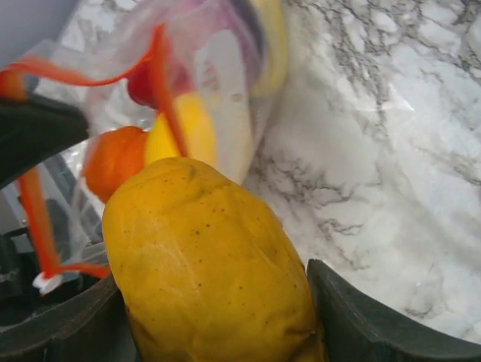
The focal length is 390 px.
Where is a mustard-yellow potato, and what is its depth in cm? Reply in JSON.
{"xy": [208, 271], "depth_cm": 9.9}
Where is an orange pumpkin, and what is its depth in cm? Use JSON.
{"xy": [117, 158], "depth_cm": 22.6}
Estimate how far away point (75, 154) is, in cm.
47.3
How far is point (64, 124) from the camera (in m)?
0.21
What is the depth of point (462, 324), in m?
0.27
